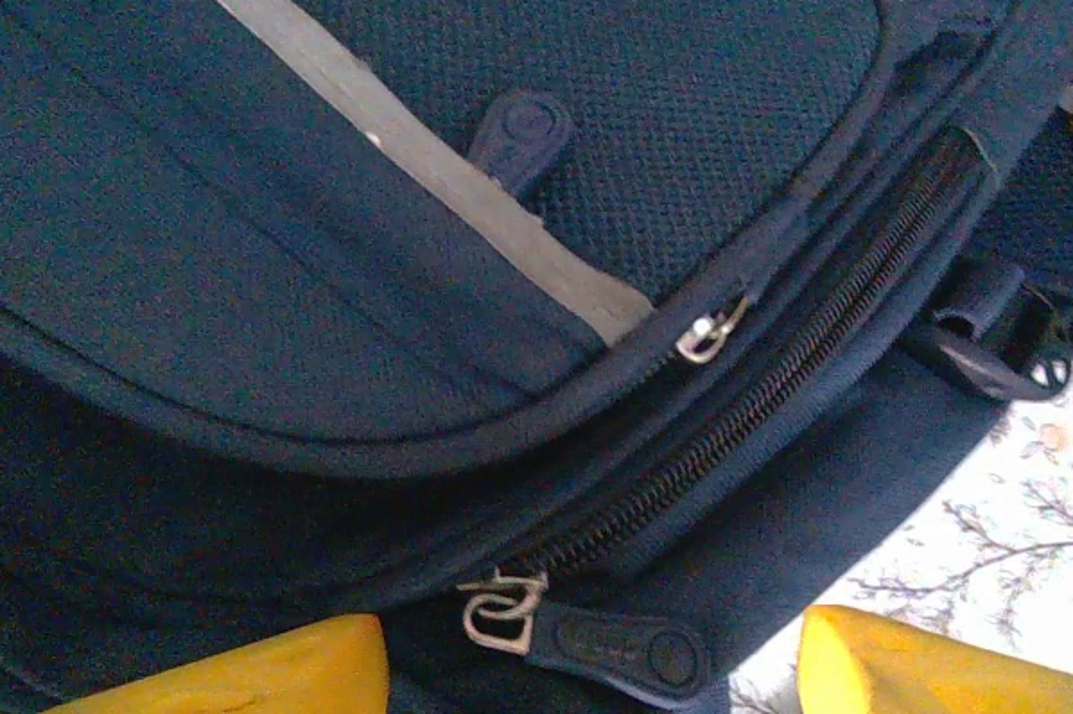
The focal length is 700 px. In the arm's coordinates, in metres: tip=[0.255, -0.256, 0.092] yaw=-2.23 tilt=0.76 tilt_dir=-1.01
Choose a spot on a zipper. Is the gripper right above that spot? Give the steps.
Zipper: at (919, 223)
Where the gripper would land: (546, 631)
Error right in the image: about 0.075 m
Error up in the image: about 0.078 m
Image right, in the arm's axes = (cos(yaw), sin(yaw)) = (cos(-2.23), sin(-2.23)) = (-0.612, -0.790)
Image up, in the arm's axes = (-sin(yaw), cos(yaw)) = (0.790, -0.612)
Move = error right * image right + error up * image up = 0.075 * (-0.612, -0.790) + 0.078 * (0.790, -0.612) = (0.016, -0.107) m
Target = tip + move = (0.255, -0.256) + (0.016, -0.107) = (0.271, -0.363) m
Length of the move = sqrt(0.016^2 + (-0.107)^2) = 0.108 m
Lined up (within 0.02 m)? 0.108 >= 0.02, so no
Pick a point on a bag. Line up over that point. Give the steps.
Bag: at (460, 300)
Where the gripper would land: (546, 631)
Error right in the image: about -0.019 m
Error up in the image: about 0.051 m
Image right, in the arm's axes = (cos(yaw), sin(yaw)) = (cos(-2.23), sin(-2.23)) = (-0.612, -0.790)
Image up, in the arm's axes = (-sin(yaw), cos(yaw)) = (0.790, -0.612)
Move = error right * image right + error up * image up = -0.019 * (-0.612, -0.790) + 0.051 * (0.790, -0.612) = (0.052, -0.016) m
Target = tip + move = (0.255, -0.256) + (0.052, -0.016) = (0.307, -0.272) m
Length of the move = sqrt(0.052^2 + (-0.016)^2) = 0.054 m
Lined up before the move (within 0.02 m)? 0.054 >= 0.02, so no
